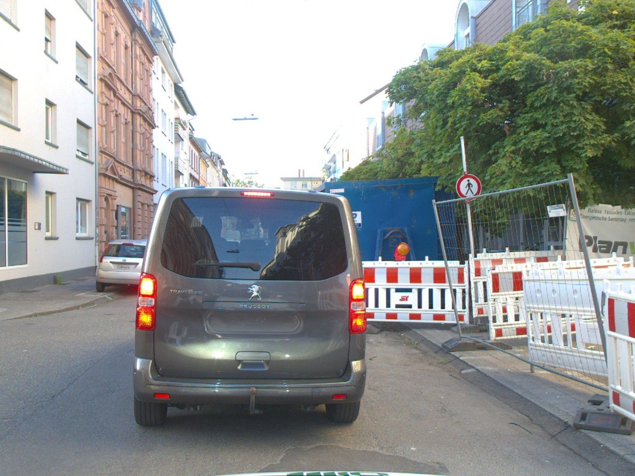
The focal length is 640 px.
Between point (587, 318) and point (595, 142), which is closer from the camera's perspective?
point (587, 318)

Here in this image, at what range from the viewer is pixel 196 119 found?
6002cm

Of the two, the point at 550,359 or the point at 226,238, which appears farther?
the point at 550,359

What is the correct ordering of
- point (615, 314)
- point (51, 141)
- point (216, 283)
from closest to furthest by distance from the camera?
point (216, 283) → point (615, 314) → point (51, 141)

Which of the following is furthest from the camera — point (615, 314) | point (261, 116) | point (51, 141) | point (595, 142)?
point (261, 116)

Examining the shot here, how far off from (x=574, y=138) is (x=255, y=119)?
24.6 metres

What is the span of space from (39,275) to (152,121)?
18.6 meters

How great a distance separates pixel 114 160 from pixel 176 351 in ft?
80.5

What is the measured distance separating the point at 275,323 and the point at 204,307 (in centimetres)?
53

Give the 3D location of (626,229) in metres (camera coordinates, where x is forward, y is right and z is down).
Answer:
(10.68, 5.10, -0.14)

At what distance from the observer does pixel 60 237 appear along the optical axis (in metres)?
21.5

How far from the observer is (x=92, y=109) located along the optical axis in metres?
25.6

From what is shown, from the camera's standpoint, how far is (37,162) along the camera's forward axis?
16.4 m

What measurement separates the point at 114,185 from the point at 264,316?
83.7 feet

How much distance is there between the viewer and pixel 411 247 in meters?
12.3

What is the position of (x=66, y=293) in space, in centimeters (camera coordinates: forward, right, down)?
(1747, -688, 146)

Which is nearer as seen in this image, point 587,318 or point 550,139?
point 587,318

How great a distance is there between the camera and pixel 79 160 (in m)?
23.6

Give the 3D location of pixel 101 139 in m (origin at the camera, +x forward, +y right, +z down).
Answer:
(26.56, -9.02, -3.92)

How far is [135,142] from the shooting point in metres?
33.5

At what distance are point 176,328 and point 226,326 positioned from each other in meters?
0.37

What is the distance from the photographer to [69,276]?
73.4 ft

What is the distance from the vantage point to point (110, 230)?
2831 cm
